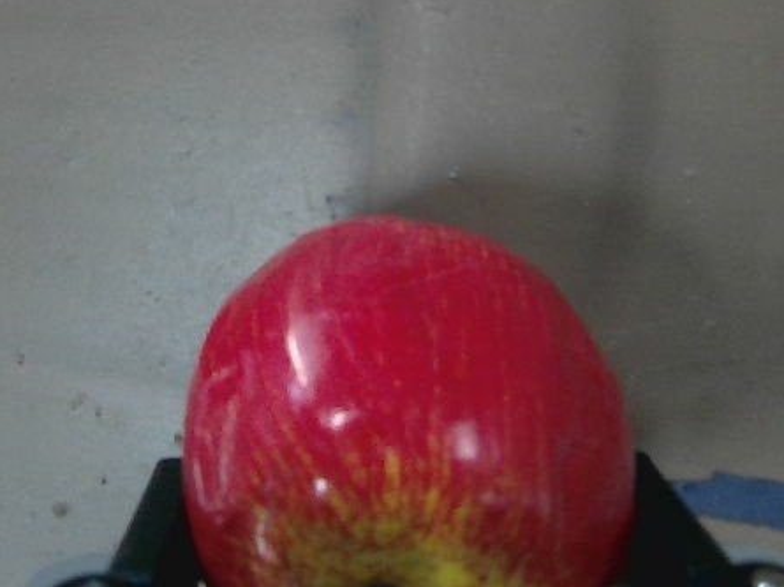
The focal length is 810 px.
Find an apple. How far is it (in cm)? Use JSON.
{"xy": [406, 448], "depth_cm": 11.1}
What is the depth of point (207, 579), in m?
0.12
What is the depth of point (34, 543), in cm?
21.7
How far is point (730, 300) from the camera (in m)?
0.16
